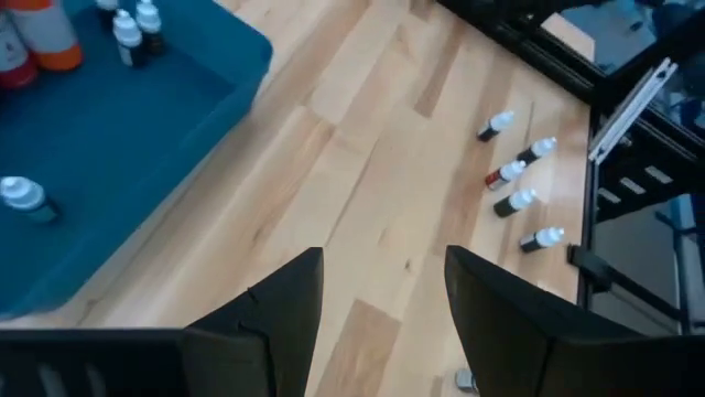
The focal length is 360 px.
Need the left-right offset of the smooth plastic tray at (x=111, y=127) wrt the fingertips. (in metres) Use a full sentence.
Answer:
Compared with the fingertips, the smooth plastic tray at (x=111, y=127) sits off to the side by 0.207 m left.
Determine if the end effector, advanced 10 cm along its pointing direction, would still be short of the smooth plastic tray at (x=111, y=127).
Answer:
yes
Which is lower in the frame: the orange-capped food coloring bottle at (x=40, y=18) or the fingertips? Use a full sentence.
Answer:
In the frame, the fingertips appear lower than the orange-capped food coloring bottle at (x=40, y=18).
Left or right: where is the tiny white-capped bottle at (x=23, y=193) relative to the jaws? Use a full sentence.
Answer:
Compared with the jaws, the tiny white-capped bottle at (x=23, y=193) is off to the left.
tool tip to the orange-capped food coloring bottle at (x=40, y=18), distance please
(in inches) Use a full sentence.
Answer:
Measured from the fingertips, the orange-capped food coloring bottle at (x=40, y=18) is 11.9 in away.
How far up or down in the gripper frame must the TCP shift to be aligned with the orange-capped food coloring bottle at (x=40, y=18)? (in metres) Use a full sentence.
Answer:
The up/down offset of the orange-capped food coloring bottle at (x=40, y=18) from the tool axis, in the tool frame, is 0.091 m up.
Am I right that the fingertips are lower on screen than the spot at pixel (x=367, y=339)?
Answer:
No.
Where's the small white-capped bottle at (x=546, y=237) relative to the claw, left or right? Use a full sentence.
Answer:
With the gripper as reference, the small white-capped bottle at (x=546, y=237) sits to the right.
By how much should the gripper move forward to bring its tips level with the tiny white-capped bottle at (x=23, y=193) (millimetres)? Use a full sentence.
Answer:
The gripper's remaining advance to be level with the tiny white-capped bottle at (x=23, y=193) is 103 mm.
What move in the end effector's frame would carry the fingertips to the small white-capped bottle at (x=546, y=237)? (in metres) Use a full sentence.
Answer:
Measured from the fingertips in gripper coordinates, the small white-capped bottle at (x=546, y=237) lies 0.185 m right, 0.102 m down and 0.232 m forward.
